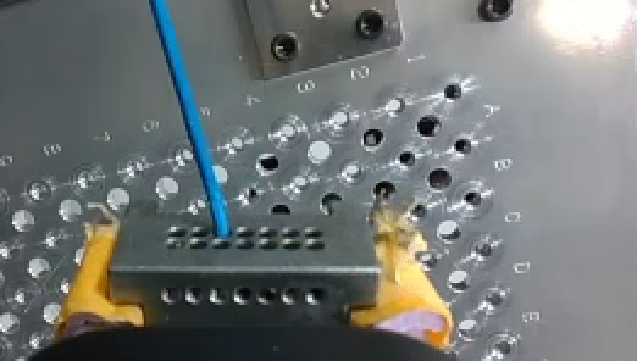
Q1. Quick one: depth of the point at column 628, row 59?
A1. Around 0.269 m.

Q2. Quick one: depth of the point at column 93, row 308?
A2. Around 0.112 m.

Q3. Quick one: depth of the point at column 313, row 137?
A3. Around 0.274 m.

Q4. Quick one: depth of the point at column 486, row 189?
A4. Around 0.278 m.

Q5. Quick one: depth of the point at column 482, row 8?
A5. Around 0.263 m.

